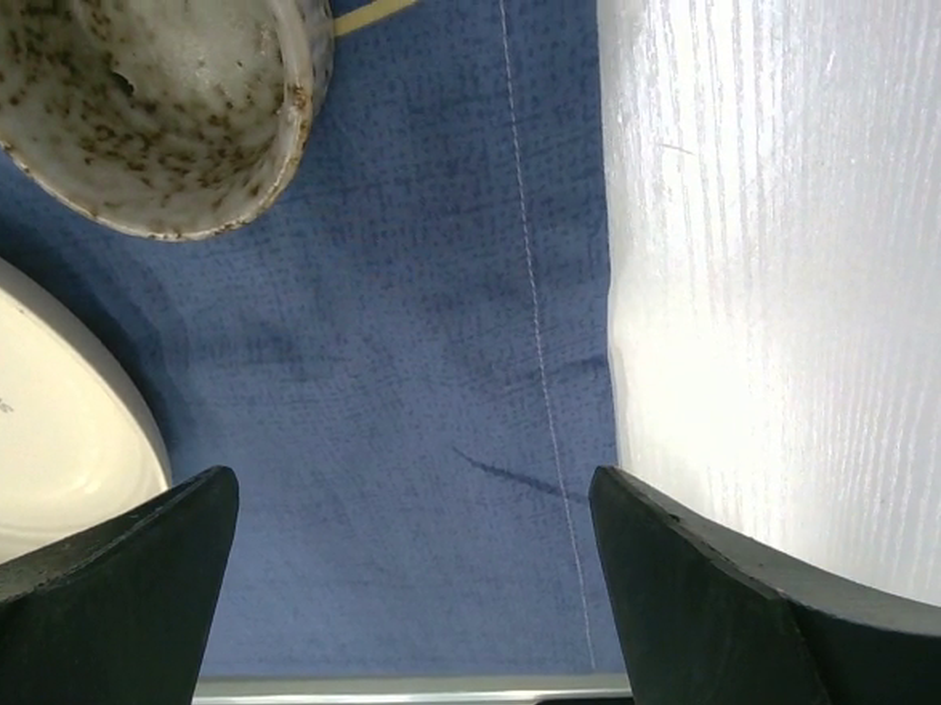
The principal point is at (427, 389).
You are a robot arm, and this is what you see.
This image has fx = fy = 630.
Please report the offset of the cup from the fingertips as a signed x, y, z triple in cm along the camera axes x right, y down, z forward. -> [-6.7, -9.3, 0.5]
